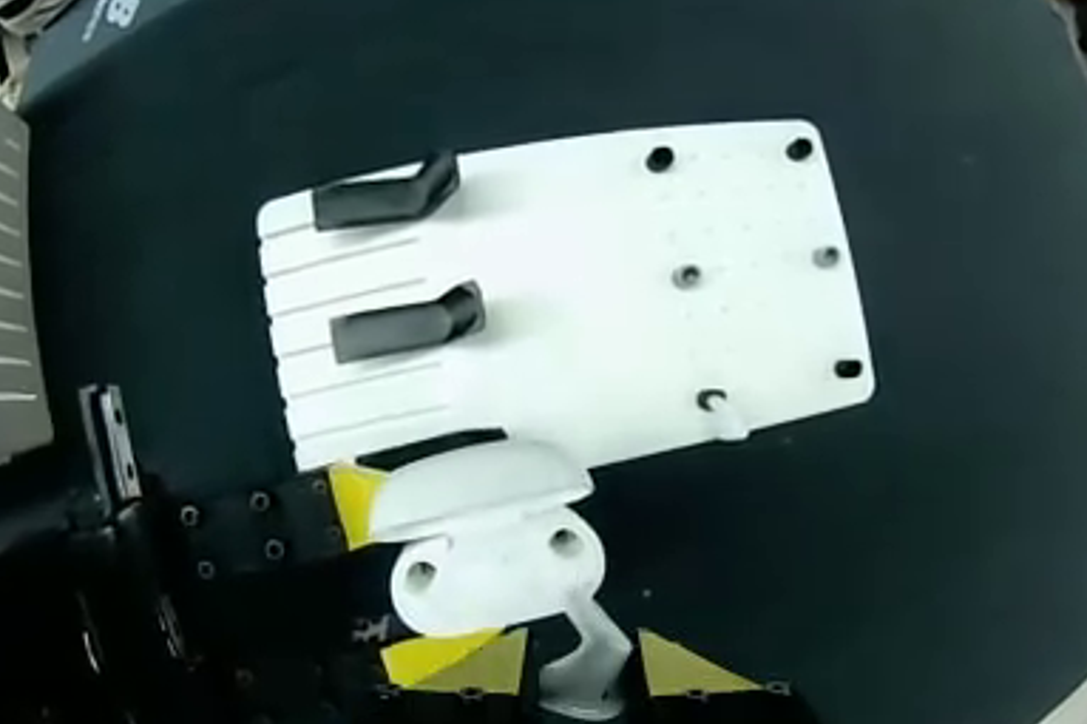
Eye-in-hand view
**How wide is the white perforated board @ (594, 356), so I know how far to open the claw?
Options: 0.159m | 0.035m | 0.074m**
0.159m

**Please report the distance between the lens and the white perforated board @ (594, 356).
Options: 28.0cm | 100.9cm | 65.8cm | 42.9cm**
28.0cm

